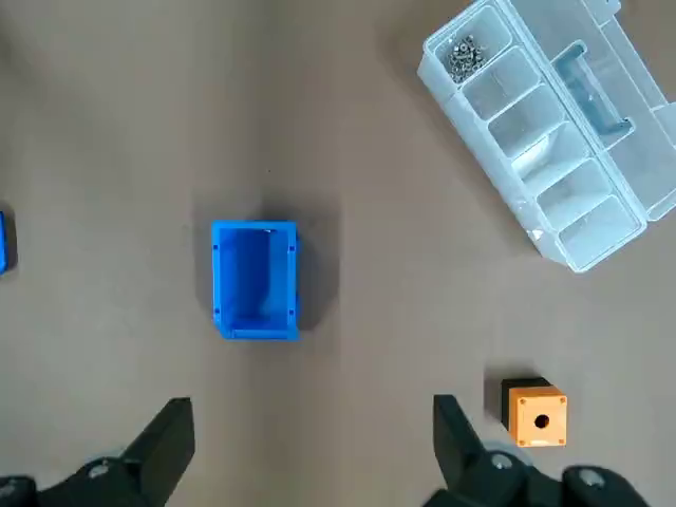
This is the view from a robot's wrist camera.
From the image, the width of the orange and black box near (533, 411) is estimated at 0.093 metres.
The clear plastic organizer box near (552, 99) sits 0.504 metres from the camera.
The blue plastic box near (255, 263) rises 0.083 metres from the table.
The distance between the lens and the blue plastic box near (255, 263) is 0.629 metres.
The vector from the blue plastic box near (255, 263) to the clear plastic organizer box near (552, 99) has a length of 0.463 metres.
